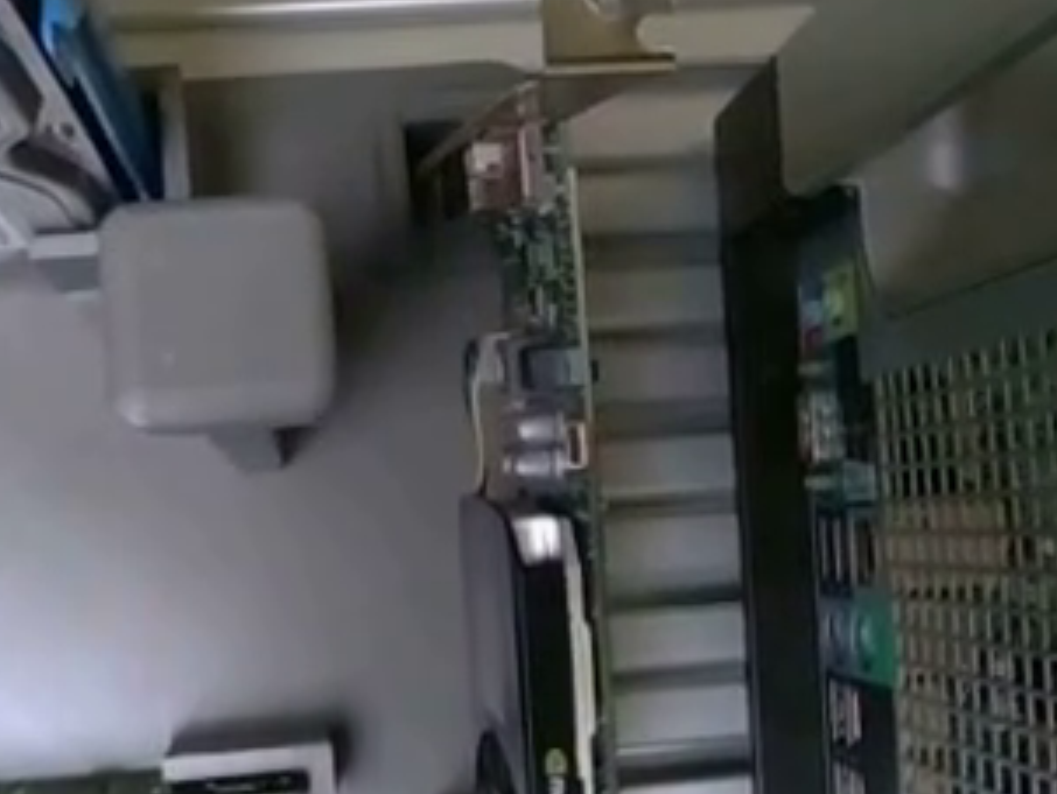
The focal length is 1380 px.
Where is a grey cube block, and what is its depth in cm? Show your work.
Position in the image: (211, 288)
Opposite edges: (209, 200), (225, 434)
Size in the image = sqrt((225 - 209)^2 + (434 - 200)^2) = 235 px
Physical size ≈ 2.9 cm
Depth = focal length * physical size / size in the image = 1380 * 2.9 / 235 = 17.0 cm
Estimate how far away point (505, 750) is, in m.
0.248
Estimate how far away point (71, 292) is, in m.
0.310
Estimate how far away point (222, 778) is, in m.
0.289
